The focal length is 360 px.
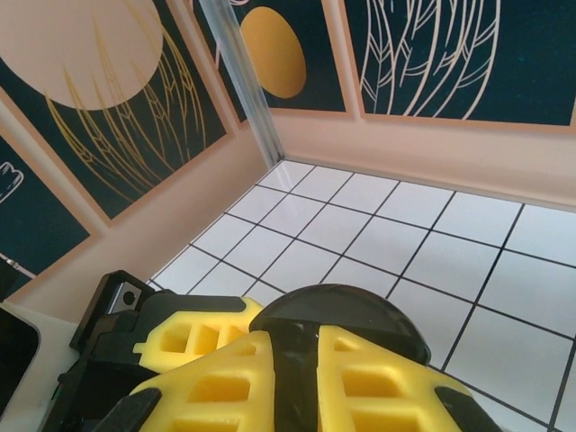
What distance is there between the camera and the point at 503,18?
427 millimetres

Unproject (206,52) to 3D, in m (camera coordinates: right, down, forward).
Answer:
(-0.165, -0.339, 0.716)

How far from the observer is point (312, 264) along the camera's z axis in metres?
0.570

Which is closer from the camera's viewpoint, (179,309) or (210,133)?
(179,309)

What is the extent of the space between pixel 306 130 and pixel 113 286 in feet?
2.246

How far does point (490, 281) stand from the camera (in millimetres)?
451

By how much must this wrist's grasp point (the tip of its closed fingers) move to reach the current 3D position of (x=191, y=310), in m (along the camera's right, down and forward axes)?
(-0.036, -0.002, 0.032)

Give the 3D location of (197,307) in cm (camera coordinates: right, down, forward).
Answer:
(-3.2, 3.1, 12.6)

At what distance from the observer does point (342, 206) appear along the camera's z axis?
653 mm

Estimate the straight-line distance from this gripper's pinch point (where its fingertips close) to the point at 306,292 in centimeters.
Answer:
1.6

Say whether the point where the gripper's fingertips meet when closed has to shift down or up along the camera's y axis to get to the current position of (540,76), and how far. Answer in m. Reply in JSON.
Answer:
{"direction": "up", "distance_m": 0.214}

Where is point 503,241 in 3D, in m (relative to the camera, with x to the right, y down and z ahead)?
(0.299, 0.030, 0.488)

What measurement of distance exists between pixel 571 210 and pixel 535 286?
15.1cm

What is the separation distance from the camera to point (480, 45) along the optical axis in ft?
1.512

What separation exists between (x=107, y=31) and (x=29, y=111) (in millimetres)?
182

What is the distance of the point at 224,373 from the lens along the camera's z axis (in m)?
0.070

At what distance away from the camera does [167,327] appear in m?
0.122

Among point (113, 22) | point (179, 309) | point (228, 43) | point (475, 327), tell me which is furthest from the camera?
point (228, 43)

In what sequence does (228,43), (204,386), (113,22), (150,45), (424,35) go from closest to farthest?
1. (204,386)
2. (424,35)
3. (113,22)
4. (150,45)
5. (228,43)

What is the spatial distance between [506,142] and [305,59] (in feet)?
1.219

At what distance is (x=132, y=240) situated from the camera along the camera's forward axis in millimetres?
693

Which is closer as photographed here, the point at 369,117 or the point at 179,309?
the point at 179,309

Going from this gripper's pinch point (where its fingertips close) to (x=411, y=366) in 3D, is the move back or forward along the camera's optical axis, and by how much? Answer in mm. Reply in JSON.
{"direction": "back", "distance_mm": 23}

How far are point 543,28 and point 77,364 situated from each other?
1.777 feet

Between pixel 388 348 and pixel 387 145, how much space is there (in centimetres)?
62.8

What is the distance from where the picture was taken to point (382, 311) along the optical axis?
9.0 centimetres

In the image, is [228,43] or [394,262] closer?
[394,262]
